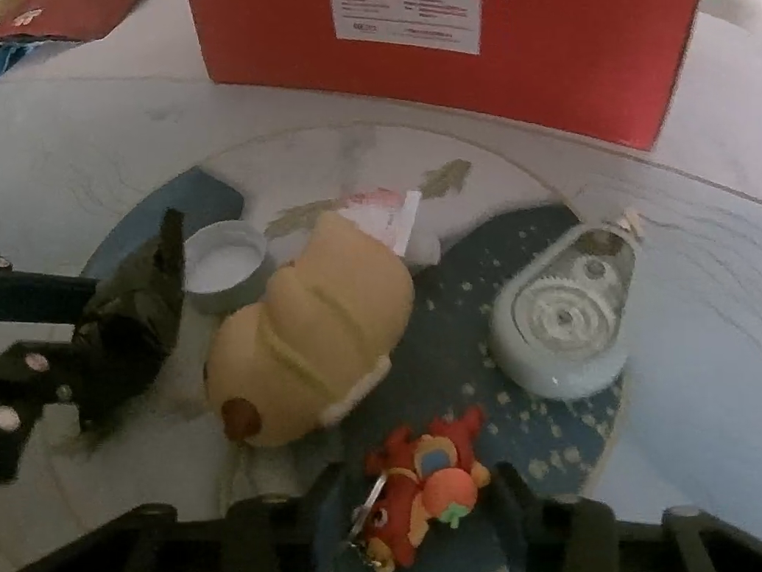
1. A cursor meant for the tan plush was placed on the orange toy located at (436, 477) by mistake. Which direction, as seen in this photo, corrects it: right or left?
left
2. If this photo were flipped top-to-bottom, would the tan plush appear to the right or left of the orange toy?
left
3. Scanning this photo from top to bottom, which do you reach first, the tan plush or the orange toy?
the tan plush
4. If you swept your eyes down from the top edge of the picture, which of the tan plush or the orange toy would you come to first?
the tan plush
